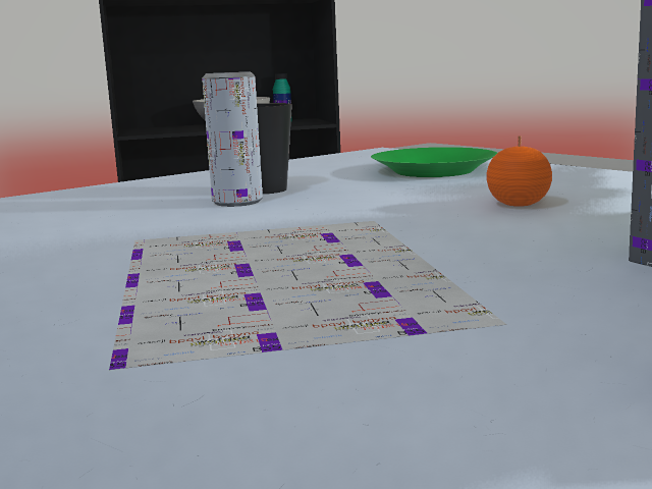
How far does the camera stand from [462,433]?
0.309 m

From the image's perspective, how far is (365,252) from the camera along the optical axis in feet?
1.974

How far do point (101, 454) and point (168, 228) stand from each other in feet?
1.398

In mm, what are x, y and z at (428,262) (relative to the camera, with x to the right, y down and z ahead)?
(74, 13, 565)

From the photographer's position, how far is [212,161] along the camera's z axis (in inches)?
31.85

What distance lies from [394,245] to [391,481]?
35.4cm

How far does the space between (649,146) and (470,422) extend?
0.933 feet

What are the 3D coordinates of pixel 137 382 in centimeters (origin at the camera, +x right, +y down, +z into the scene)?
(-8.9, 6.5, 37.6)

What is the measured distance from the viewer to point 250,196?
813 mm

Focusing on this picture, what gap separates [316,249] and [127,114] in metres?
1.496

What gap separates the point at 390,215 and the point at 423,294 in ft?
0.832

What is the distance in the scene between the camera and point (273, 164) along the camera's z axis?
0.873 meters

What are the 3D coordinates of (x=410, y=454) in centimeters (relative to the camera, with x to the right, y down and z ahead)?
(3.2, 7.9, 29.5)

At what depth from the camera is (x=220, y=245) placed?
25.44 inches

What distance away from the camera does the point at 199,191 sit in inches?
36.27

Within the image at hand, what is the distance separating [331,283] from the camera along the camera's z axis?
20.55 inches

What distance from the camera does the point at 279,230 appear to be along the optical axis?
2.263ft
